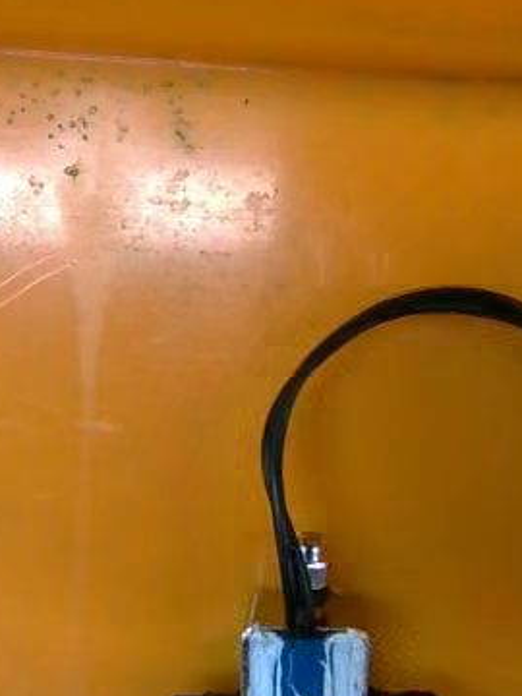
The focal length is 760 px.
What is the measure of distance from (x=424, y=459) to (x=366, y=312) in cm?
2.1

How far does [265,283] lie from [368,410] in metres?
0.022

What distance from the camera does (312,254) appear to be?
101 mm

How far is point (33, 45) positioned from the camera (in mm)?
102

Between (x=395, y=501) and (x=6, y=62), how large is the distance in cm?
7.9

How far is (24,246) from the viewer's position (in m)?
0.105

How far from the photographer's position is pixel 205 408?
0.340ft

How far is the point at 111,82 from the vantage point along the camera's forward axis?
0.337ft

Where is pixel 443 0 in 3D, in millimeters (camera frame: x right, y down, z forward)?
(19, -36, 78)

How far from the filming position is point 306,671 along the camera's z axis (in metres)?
0.091

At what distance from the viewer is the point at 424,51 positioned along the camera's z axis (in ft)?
0.298

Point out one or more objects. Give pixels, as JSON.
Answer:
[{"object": "black cable", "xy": [464, 302]}]

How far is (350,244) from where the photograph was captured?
0.101 meters

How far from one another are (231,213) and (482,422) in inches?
1.72

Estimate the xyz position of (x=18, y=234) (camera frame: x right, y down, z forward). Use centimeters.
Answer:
(-3.3, -1.5, 10.5)
